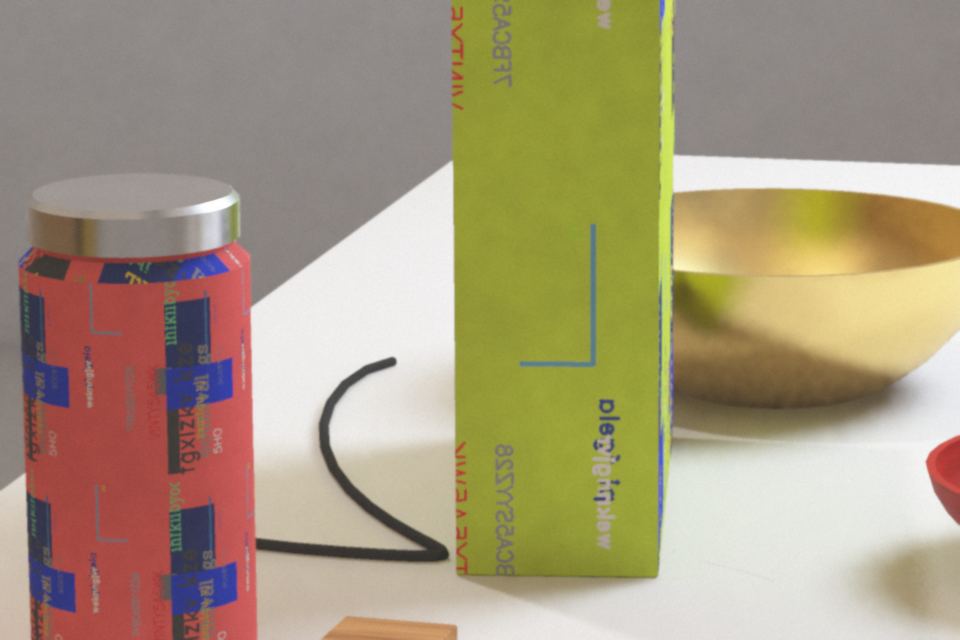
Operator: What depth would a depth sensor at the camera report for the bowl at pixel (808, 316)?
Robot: 1.44 m
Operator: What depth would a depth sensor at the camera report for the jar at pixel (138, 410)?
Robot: 1.14 m
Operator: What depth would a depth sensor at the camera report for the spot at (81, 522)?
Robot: 1.15 m
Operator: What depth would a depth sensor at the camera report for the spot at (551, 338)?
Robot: 1.26 m
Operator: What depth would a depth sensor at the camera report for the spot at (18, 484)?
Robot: 1.39 m
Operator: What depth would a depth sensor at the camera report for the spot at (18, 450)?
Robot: 4.13 m
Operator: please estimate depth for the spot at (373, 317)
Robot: 1.65 m
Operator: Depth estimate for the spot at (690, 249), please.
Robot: 1.59 m
